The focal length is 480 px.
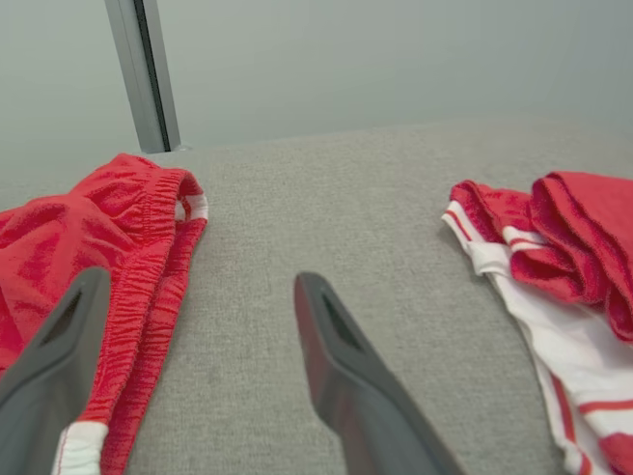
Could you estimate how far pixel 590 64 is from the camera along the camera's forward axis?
715 millimetres

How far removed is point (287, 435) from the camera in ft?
0.578

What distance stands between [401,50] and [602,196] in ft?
1.600

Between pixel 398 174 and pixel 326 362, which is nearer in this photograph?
pixel 326 362

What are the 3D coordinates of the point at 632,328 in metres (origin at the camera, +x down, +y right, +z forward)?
(0.033, 0.113, 0.196)

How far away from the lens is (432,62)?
27.12 inches

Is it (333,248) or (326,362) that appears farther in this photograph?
(333,248)

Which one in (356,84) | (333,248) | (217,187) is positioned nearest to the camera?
(333,248)

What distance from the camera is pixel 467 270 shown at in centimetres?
26.0

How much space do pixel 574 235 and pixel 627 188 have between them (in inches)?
1.76

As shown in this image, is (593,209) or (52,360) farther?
(593,209)

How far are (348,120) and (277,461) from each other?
605 mm

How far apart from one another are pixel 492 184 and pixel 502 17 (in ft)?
1.419

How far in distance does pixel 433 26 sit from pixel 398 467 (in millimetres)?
684

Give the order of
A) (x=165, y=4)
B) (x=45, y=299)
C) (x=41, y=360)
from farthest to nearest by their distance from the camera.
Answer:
(x=165, y=4)
(x=45, y=299)
(x=41, y=360)

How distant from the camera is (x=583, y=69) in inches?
28.26

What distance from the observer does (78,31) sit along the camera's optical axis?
1.917 ft

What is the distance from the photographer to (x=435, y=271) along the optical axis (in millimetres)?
258

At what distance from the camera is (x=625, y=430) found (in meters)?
0.176

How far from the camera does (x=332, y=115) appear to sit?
0.710 metres

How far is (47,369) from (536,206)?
0.822 feet

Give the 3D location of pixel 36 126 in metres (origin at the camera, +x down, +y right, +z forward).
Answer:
(-0.167, -0.410, 0.632)

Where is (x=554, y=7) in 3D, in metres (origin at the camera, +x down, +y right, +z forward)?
(-0.288, 0.292, 0.673)
